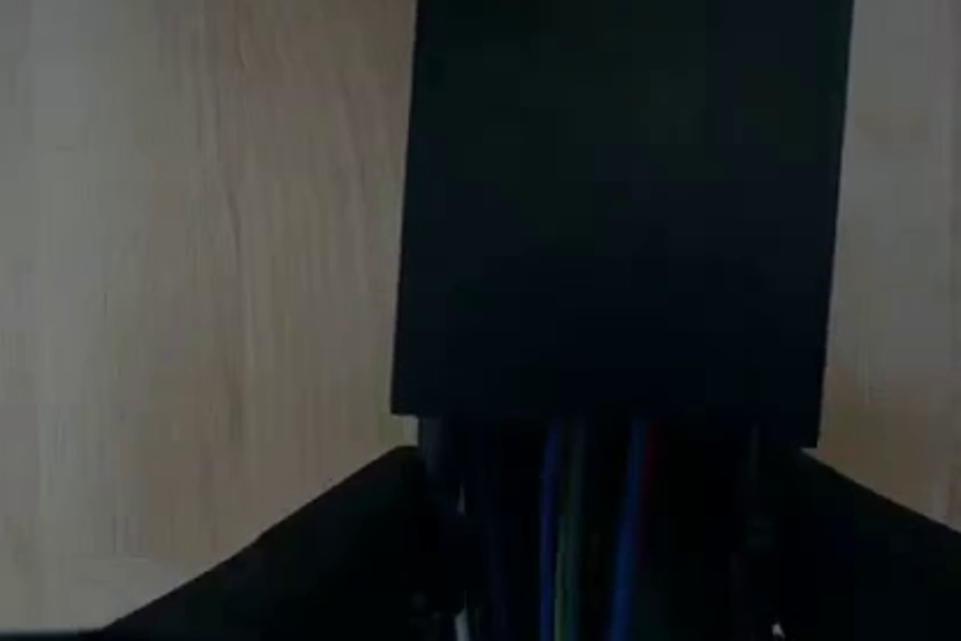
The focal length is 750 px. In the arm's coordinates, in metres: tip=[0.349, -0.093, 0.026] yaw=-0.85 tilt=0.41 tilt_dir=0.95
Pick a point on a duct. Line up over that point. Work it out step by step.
Duct: at (439, 500)
Spot straight below the gripper: (595, 477)
Gap right in the image ≈ -0.020 m
Gap up in the image ≈ -0.002 m
Image right, in the arm's axes = (cos(yaw), sin(yaw)) = (cos(-0.85), sin(-0.85)) = (0.660, -0.751)
Image up, in the arm's axes = (-sin(yaw), cos(yaw)) = (0.751, 0.660)
Move = gap right · image right + gap up · image up = -0.020 · (0.660, -0.751) + (-0.002) · (0.751, 0.660) = (-0.015, 0.014) m
Goal = tip + move = (0.349, -0.093) + (-0.015, 0.014) = (0.334, -0.079) m
Distance to move = √((-0.015)² + 0.014²) = 0.021 m
Lined up already (within 0.02 m)? 0.021 ≥ 0.02, so no
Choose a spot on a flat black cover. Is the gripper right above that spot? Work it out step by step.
Flat black cover: at (625, 154)
Spot straight below the gripper: (595, 477)
Gap right in the image ≈ 0.004 m
Gap up in the image ≈ 0.041 m
Image right, in the arm's axes = (cos(yaw), sin(yaw)) = (cos(-0.85), sin(-0.85)) = (0.660, -0.751)
Image up, in the arm's axes = (-sin(yaw), cos(yaw)) = (0.751, 0.660)
Move = gap right · image right + gap up · image up = 0.004 · (0.660, -0.751) + 0.041 · (0.751, 0.660) = (0.033, 0.024) m
Goal = tip + move = (0.349, -0.093) + (0.033, 0.024) = (0.382, -0.069) m
Distance to move = √(0.033² + 0.024²) = 0.041 m
Lined up (within 0.02 m)? 0.041 ≥ 0.02, so no
